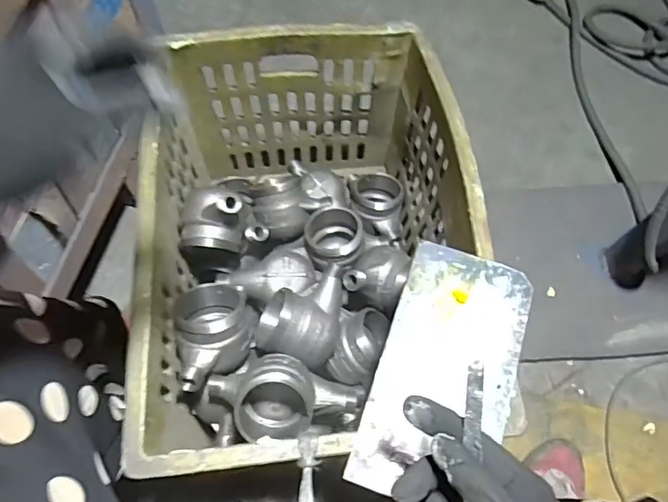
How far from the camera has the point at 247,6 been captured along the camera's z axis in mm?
1123

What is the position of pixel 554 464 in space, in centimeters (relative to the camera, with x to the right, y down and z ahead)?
(30.5, 29.6, 70.8)

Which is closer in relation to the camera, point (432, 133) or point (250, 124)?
point (432, 133)

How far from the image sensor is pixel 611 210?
34.57 inches

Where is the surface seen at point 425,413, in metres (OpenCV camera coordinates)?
(0.062, 0.109, 0.343)

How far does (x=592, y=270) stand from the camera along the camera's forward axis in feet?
2.777

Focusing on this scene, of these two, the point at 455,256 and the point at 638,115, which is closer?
the point at 455,256

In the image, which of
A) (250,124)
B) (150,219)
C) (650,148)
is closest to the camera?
(150,219)

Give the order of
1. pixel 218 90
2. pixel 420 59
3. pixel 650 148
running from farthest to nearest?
pixel 650 148, pixel 218 90, pixel 420 59

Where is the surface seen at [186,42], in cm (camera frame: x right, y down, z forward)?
(-19.3, -27.1, 66.6)

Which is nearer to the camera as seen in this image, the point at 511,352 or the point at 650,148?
the point at 511,352

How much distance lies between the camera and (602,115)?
3.326 feet

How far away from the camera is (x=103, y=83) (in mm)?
268

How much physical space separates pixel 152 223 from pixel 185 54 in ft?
0.877

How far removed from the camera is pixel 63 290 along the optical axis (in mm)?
757

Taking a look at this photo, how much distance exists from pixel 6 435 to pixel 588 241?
846 millimetres

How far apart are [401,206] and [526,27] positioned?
54.4cm

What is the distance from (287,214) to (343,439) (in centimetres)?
37.2

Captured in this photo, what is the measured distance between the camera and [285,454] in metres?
0.450

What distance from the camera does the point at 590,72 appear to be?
1.040m

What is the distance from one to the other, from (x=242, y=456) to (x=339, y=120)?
55.3cm

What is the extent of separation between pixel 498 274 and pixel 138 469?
0.384 m

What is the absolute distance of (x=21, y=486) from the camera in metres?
0.330
